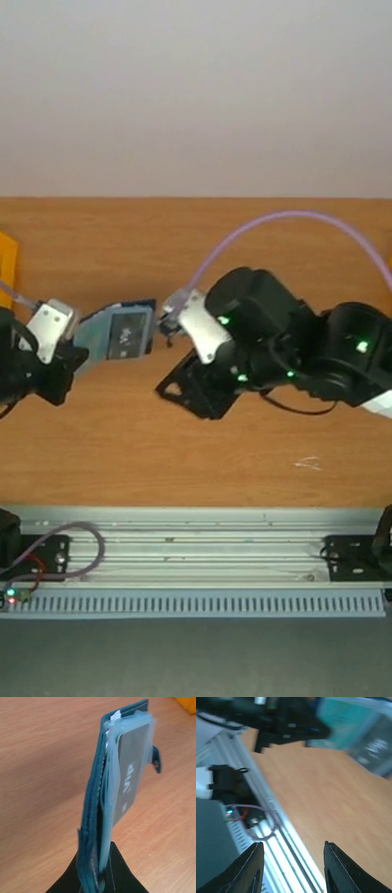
Input: I'm trying to tell which is farther from the camera, the grey credit card seen at column 131, row 766 or pixel column 42, row 810. Reply in plain English.
Output: Pixel column 42, row 810 is the more distant one.
Input: I'm trying to tell which is farther from the camera, pixel column 113, row 752 or pixel column 172, row 827. Reply in plain English.
Output: Pixel column 172, row 827 is the more distant one.
Input: I'm trying to tell which is farther from the camera, pixel column 185, row 855 or pixel column 3, row 715. Reply in plain English.
Output: Pixel column 3, row 715 is the more distant one.
Input: I'm trying to tell which is farther from the camera, pixel column 114, row 757 or pixel column 13, row 752. Reply in plain English.
Output: Pixel column 13, row 752 is the more distant one.
Input: Give me the direct distance from the grey credit card seen at column 131, row 766 to pixel column 113, row 752. (Unit: millimeters) Reply in plain English.
Output: About 45 mm.
Input: Can you measure pixel column 172, row 827 to pixel column 3, row 715 in millimeters? Reply in plain English.
Output: Around 519 mm.
Input: Between pixel column 42, row 810 and pixel column 114, row 757, what's the distance in millimeters? Reply in plain English.
Output: Somewhere around 274 mm.
